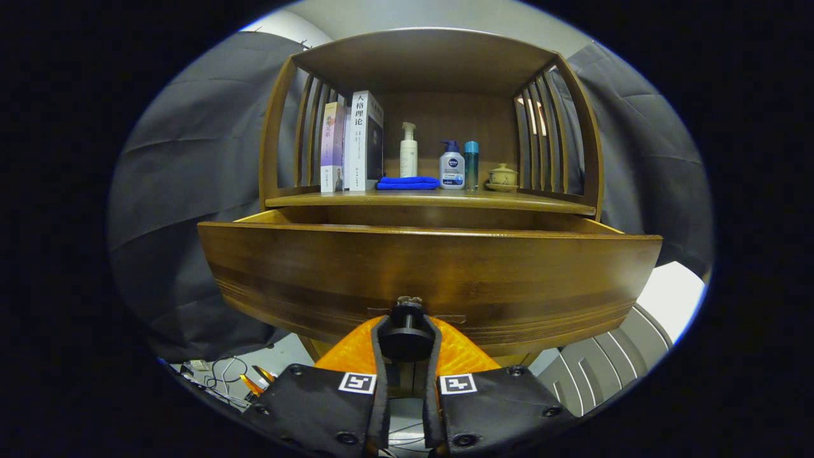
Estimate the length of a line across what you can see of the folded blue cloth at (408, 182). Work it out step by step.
Physical span ≈ 13.5 cm
Endpoints: (377, 183), (440, 182)
Apparent span = √((440 - 377)² + (183 - 182)²) = 63 px
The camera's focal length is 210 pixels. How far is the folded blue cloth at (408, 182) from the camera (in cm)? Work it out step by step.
Distance from the camera = focal length · physical span / apparent span = 210 · 13.5 / 63 = 45.0 cm
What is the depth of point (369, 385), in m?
0.061
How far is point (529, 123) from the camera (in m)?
0.398
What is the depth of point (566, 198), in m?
0.294
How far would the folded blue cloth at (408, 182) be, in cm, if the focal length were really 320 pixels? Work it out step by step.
Distance from the camera = focal length · physical span / apparent span = 320 · 13.5 / 63 = 68.6 cm
